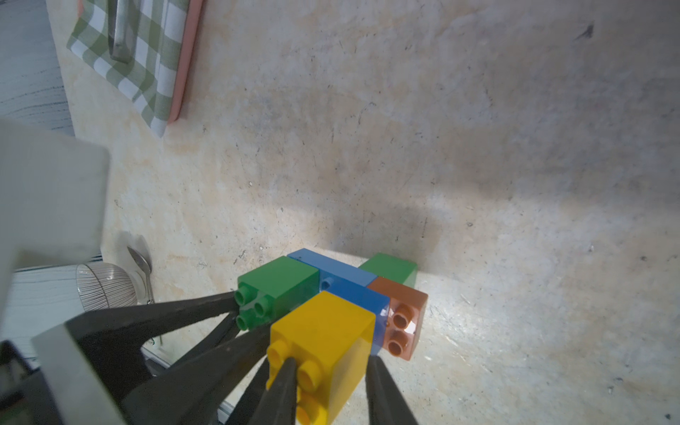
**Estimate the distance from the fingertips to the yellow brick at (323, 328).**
1.4 cm

